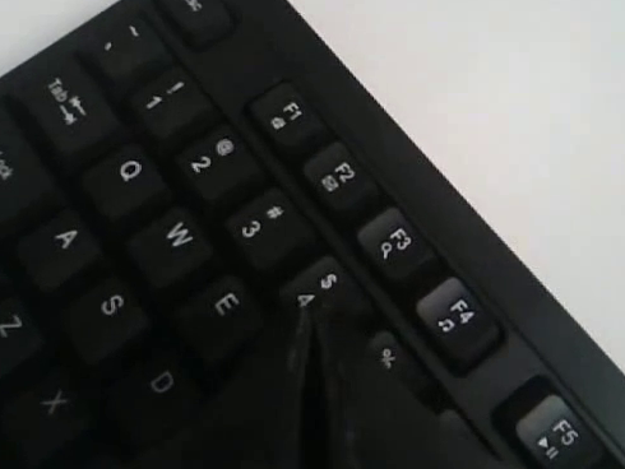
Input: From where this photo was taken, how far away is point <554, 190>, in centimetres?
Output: 15.6 centimetres.
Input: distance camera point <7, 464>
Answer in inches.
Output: 4.9 inches.
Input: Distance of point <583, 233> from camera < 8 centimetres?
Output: No.
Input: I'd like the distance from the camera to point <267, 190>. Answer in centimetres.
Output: 13.8 centimetres.
